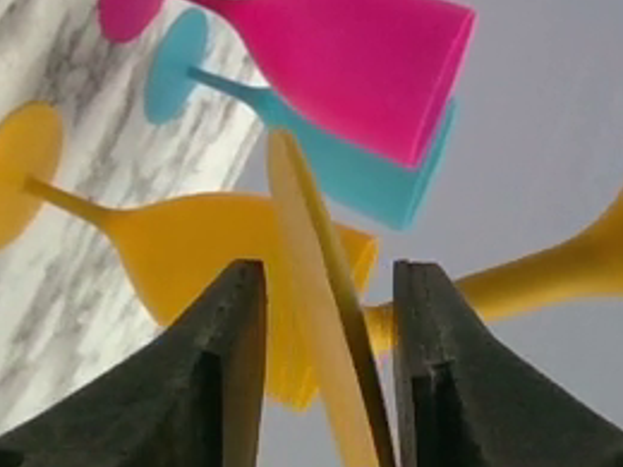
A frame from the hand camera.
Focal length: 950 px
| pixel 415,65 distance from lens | 0.409 m |
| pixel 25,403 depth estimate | 0.566 m |
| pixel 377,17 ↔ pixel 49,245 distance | 0.216 m |
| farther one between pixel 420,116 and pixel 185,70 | pixel 185,70 |
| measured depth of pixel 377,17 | 0.418 m |
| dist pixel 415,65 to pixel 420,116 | 0.022 m |
